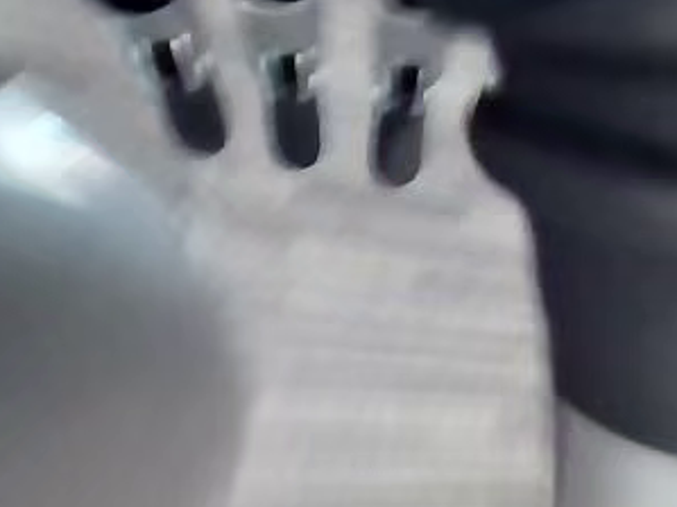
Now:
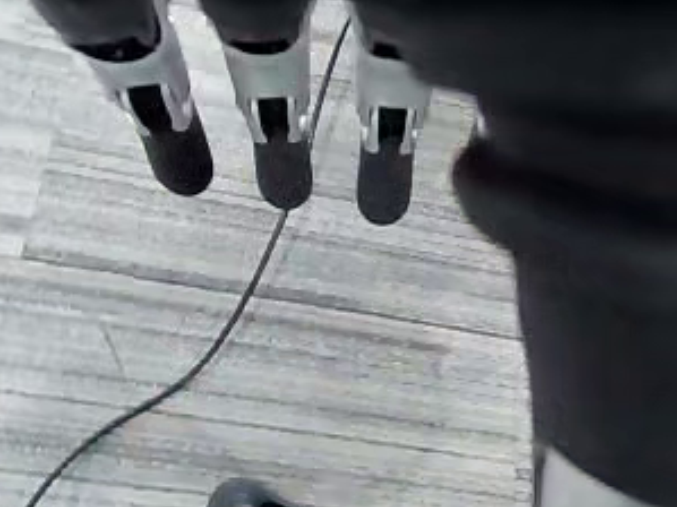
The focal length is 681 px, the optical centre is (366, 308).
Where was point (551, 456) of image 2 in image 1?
on the gripper
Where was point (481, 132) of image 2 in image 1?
on the gripper
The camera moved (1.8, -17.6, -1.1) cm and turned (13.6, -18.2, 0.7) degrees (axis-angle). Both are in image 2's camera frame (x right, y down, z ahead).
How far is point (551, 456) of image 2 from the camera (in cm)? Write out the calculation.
Match in image 1: it moves with the camera, so can't triangulate
Estimated depth: about 7.2 cm
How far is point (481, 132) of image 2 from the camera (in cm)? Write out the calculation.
Match in image 1: it moves with the camera, so can't triangulate
Estimated depth: about 6.2 cm
